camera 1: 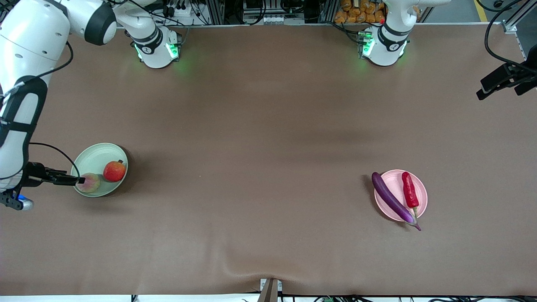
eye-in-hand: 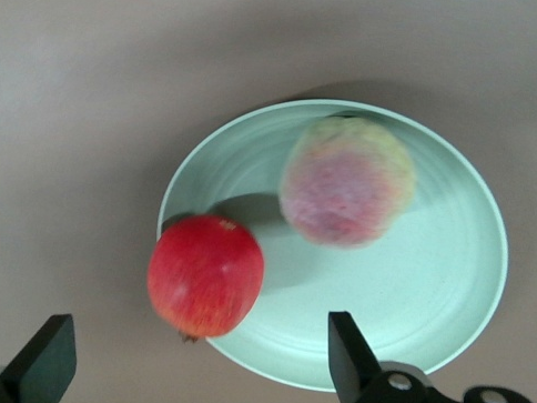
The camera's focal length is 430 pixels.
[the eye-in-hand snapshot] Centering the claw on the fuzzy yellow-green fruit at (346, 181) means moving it 7 cm right and 4 cm up.
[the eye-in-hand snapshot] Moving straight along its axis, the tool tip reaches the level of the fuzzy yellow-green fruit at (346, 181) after 7 cm.
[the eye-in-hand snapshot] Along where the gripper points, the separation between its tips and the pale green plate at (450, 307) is 12 cm.
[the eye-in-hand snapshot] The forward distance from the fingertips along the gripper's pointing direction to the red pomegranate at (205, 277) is 10 cm.
